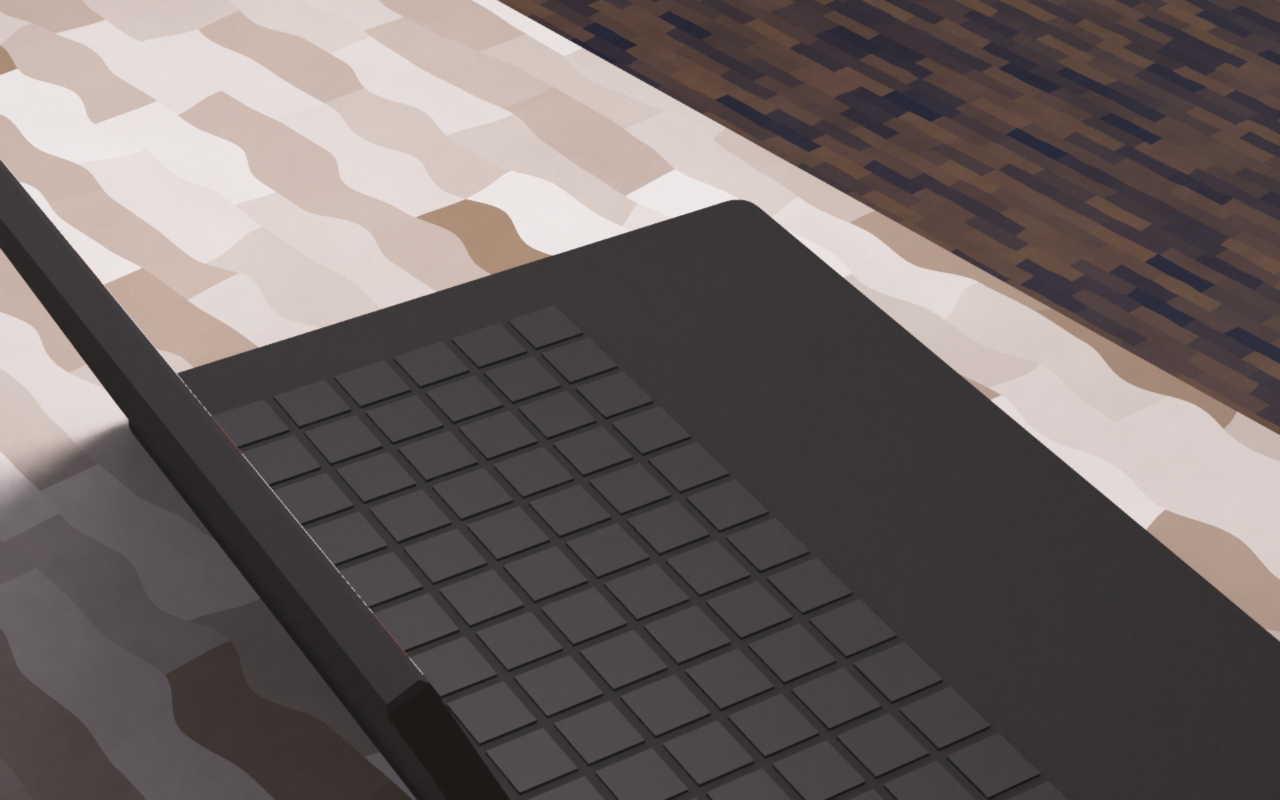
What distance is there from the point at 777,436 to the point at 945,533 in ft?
0.19

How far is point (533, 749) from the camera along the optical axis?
0.63 m

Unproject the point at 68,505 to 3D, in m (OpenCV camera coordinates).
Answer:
(-0.155, 0.029, 0.720)

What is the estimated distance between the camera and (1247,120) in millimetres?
2794

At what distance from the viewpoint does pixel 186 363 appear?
0.78 meters

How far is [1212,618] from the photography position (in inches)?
26.95

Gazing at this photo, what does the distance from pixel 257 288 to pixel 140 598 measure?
0.475 ft

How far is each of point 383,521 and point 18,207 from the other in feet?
0.72

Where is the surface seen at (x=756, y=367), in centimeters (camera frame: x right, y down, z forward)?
(3.4, -0.9, 76.5)

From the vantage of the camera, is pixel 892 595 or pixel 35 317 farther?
pixel 35 317

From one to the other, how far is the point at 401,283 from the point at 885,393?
15.7 cm

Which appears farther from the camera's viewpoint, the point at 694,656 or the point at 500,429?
the point at 500,429

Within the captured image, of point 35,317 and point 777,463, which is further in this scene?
point 35,317

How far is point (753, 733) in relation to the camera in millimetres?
642

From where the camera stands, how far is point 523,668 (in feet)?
2.16

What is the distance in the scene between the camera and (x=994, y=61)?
9.426 ft

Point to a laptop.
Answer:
(686, 539)

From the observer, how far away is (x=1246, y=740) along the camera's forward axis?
64.8cm
